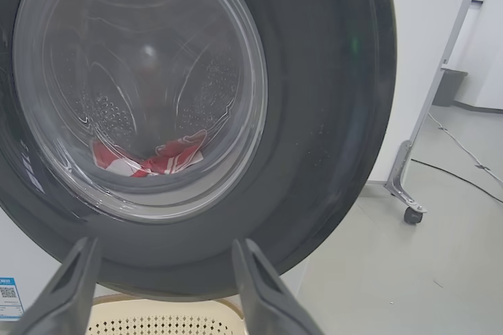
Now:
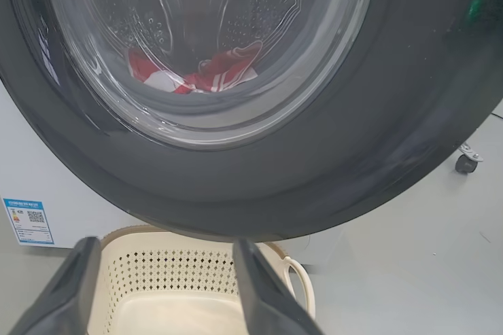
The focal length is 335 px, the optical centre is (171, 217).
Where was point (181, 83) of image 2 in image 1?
[138, 168]
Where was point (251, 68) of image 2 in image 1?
[199, 152]
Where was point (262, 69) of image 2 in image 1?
[208, 153]
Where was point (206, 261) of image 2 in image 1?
[173, 326]
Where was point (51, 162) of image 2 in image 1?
[23, 240]
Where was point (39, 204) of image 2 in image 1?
[11, 280]
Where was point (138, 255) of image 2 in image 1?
[107, 324]
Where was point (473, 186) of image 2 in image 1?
[422, 236]
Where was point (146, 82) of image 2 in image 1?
[108, 169]
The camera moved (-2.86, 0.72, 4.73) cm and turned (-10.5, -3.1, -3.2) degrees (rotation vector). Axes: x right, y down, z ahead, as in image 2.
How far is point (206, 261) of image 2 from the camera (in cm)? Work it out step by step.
In image 1: (173, 326)
Lens distortion: small
Corrected for the turn = (173, 326) rotated by (10.5, 3.1, 3.2) degrees = (187, 262)
Parallax in x = 187 - 206 = -19 px
Pixels from centre = 187 - 171 = 16 px
Depth = (focal length * move right - pixels from centre * move ahead) / parallax = (335 * (-2.86) - 16 * 4.73) / (-19) = (-958.1 - 75.68) / (-19) = -1033.78 / (-19) = 54.4 cm
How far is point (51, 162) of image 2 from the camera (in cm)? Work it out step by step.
In image 1: (23, 240)
Lens distortion: small
Corrected for the turn = (23, 240) rotated by (10.5, 3.1, 3.2) degrees = (44, 171)
Parallax in y = 171 - 162 = 9 px, too small to triangulate
Depth by eye ≈ 49.0 cm
